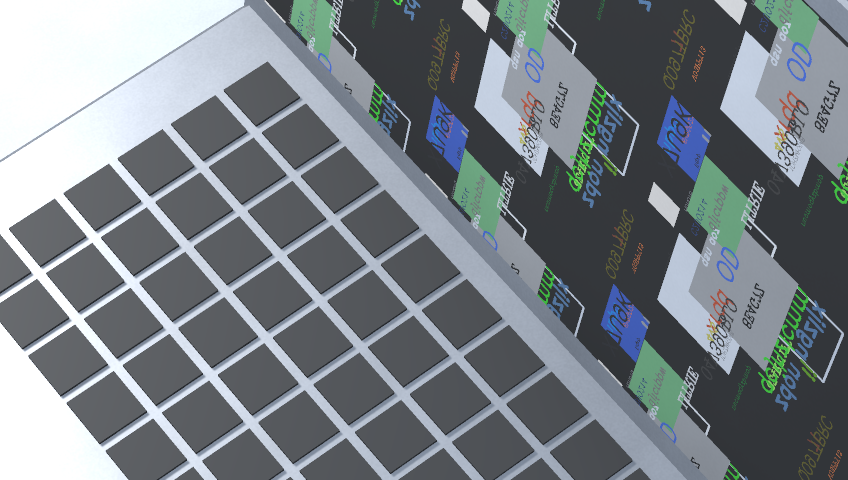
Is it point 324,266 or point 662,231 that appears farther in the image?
point 324,266

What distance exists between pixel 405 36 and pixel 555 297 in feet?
0.27

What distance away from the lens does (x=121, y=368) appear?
2.837 ft

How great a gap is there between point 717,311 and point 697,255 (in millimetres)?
16

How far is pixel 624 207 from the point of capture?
31.80 inches

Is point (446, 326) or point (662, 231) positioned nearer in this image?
point (662, 231)

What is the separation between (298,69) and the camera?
915 millimetres

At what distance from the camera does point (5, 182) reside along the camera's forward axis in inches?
35.32

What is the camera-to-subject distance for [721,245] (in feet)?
2.56

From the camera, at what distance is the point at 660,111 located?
77.5 cm

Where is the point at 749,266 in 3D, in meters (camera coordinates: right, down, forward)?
(0.081, 0.007, 0.773)

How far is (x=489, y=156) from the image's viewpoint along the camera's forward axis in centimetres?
85.2

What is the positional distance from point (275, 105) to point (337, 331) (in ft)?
0.26

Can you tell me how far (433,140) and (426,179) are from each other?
0.058 ft

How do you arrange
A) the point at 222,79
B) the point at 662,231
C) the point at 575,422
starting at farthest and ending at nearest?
the point at 222,79 > the point at 575,422 > the point at 662,231

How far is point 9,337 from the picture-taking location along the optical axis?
87.1 cm

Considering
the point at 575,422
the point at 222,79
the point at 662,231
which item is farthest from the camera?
the point at 222,79

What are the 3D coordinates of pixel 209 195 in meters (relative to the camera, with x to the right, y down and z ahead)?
(-0.062, -0.013, 0.892)

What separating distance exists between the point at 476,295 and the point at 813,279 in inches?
5.65

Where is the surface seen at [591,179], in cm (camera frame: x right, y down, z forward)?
(4.4, -1.6, 81.5)

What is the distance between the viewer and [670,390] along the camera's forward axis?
2.718 ft

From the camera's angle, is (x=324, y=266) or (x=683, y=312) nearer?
(x=683, y=312)

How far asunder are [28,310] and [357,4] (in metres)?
0.13
